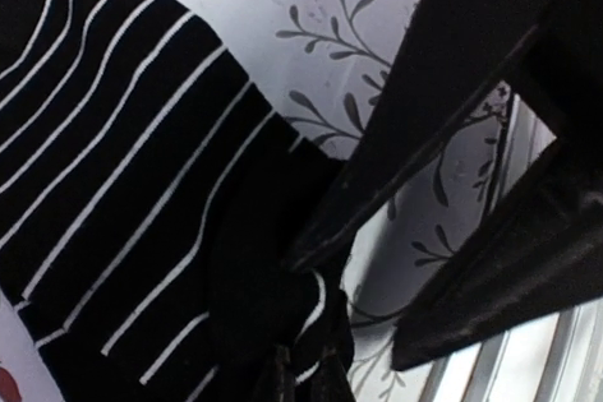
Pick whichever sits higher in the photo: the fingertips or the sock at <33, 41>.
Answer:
the sock at <33, 41>
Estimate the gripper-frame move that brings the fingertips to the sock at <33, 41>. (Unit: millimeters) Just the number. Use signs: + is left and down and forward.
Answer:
+74, -71, +42
